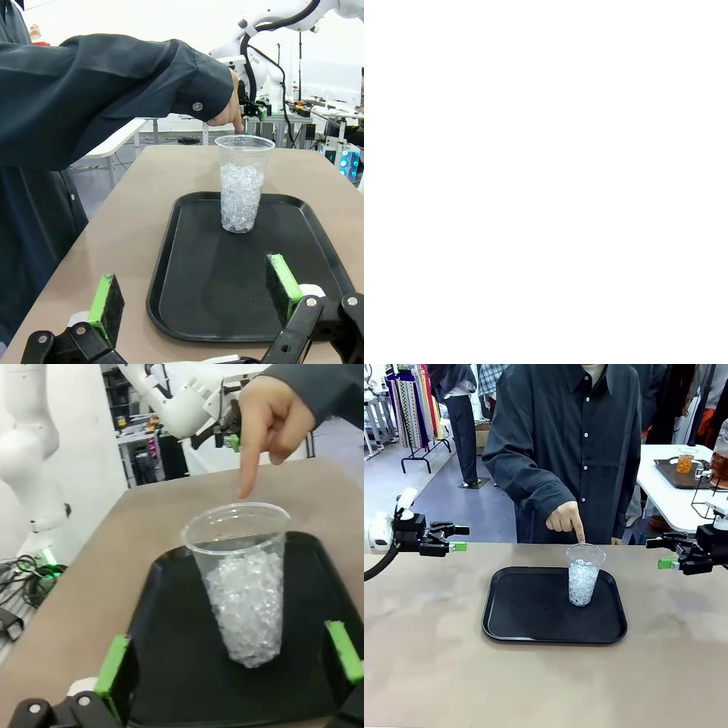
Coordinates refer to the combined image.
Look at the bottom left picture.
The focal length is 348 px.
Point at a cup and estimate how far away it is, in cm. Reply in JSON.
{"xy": [242, 583], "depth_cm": 27.5}
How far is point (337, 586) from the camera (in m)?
0.408
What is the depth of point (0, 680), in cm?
35.3
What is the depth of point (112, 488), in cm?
188.8
